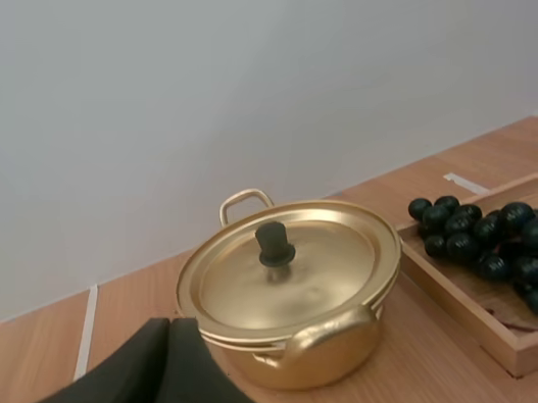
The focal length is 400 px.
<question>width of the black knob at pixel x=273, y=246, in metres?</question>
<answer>0.021 m</answer>
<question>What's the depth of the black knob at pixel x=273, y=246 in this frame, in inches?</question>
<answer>11.4 in</answer>
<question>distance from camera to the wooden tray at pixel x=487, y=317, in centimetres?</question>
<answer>25.7 cm</answer>
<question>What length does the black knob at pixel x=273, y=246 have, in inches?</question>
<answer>1.3 in</answer>
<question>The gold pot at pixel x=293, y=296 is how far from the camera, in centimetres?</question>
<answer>26.5 cm</answer>
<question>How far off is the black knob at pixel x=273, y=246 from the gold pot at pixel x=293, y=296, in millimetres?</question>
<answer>42 mm</answer>
